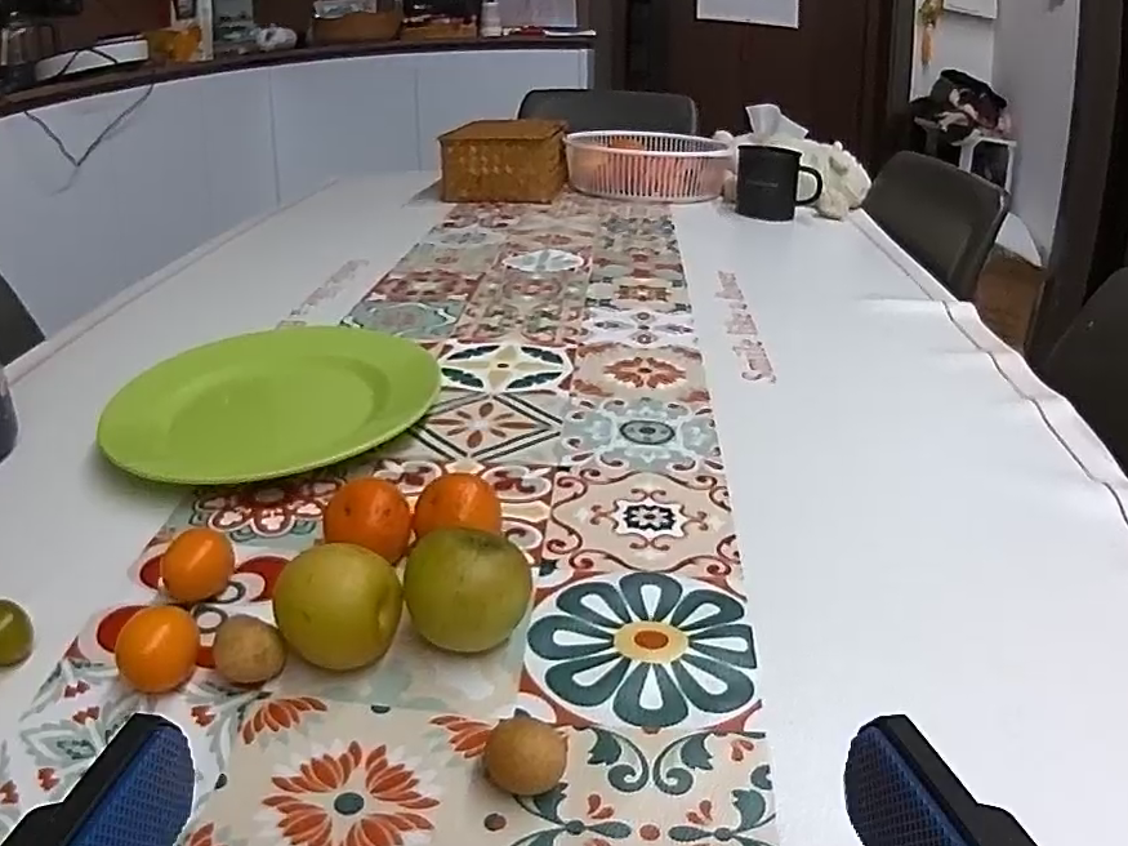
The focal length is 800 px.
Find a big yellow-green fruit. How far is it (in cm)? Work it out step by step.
Position in the image: (339, 593)
Opposite edges: (273, 606), (400, 606)
Apparent span = 400 - 273 = 127 px
True span: about 4.8 cm
Depth = focal length * true span / apparent span = 800 * 4.8 / 127 = 30.2 cm
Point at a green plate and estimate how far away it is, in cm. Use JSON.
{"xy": [275, 401], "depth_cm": 50.1}
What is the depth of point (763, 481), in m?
0.42
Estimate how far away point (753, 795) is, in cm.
24.8
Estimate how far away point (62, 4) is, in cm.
151.6
